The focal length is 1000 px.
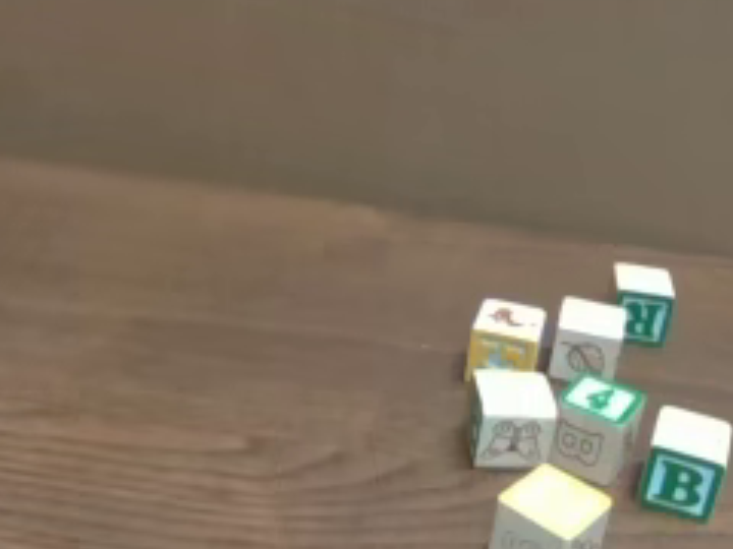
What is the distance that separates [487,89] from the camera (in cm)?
60.1

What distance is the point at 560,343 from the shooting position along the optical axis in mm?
451

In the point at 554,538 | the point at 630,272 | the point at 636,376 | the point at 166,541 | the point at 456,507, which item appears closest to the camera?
the point at 554,538

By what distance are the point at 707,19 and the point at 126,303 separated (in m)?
0.353

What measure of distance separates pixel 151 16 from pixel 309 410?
30.8cm

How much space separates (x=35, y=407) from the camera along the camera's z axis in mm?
413

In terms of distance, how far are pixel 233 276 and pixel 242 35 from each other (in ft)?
0.551

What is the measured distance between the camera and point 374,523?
36.3 cm

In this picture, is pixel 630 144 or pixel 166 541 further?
pixel 630 144

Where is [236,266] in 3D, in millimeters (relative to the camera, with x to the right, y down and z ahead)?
(-67, -3, 543)

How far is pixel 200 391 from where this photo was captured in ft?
1.414

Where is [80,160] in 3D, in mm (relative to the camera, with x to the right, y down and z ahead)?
(-183, -73, 677)

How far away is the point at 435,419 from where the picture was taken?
0.427 metres

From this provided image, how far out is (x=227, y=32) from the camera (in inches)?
24.37

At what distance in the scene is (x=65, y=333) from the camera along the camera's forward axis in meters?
0.467

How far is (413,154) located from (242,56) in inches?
4.65

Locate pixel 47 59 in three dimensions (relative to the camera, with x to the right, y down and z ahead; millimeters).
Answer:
(-195, -131, 649)

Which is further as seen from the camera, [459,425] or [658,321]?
[658,321]

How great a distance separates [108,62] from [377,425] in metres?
0.336

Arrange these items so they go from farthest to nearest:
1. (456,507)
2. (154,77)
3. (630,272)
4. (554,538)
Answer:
(154,77) → (630,272) → (456,507) → (554,538)

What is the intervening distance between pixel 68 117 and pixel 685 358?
1.361 feet

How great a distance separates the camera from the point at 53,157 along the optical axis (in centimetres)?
67.9
